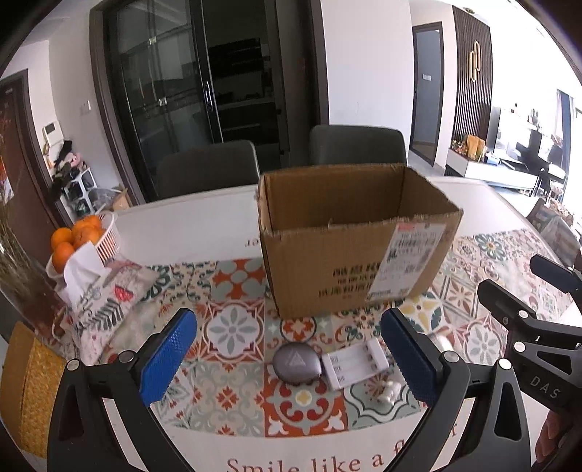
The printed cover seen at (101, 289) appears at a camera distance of 11.1 inches.
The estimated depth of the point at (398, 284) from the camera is 10.7 inches.
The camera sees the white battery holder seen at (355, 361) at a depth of 9.6 inches.
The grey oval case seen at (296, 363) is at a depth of 9.2 inches.
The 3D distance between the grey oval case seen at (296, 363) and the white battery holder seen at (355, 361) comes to 3.0 inches.
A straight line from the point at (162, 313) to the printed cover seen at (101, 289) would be 4.9 inches long.
